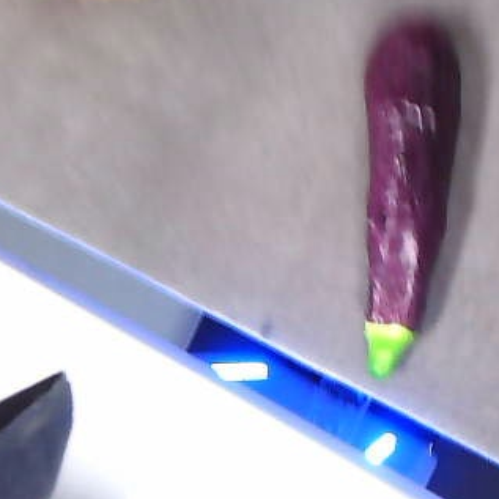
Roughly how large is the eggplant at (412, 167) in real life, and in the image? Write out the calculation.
Actual size ~ 14.8 cm
Opposite edges: (412, 18), (412, 342)
Size in the image = 342 - 18 = 324 px
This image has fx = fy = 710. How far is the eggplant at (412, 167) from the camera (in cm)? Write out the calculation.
Distance = focal length * actual size / size in the image = 710 * 14.8 / 324 = 32.4 cm
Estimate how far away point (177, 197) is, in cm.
38.8
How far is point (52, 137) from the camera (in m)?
0.42
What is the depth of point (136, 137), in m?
0.40
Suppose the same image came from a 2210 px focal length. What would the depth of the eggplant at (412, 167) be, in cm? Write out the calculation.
Distance = focal length * actual size / size in the image = 2210 * 14.8 / 324 = 101.0 cm
